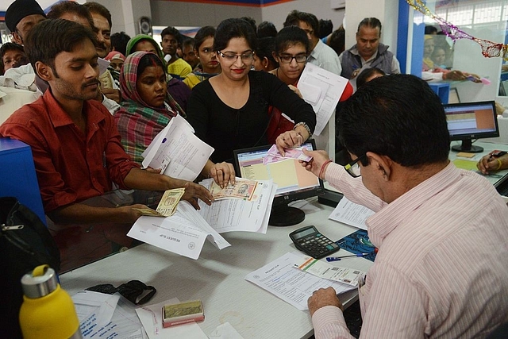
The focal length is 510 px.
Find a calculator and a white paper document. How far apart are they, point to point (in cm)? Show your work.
Calculator: at (313, 242), depth ≈ 148.1 cm
White paper document: at (291, 281), depth ≈ 131.8 cm
Offset across the image ≈ 10.6 cm
Depth offset = 148.1 - 131.8 = 16.3 cm
Straight-line distance = √(offset across the image² + depth offset²) = √(10.6² + 16.3²) = 19.4 cm
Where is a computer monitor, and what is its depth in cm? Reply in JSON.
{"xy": [283, 179], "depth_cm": 166.7}
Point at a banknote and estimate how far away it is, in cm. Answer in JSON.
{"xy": [234, 190], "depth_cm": 150.8}
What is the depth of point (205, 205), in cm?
152.6
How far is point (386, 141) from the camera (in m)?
1.017
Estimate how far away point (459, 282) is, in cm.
95.9
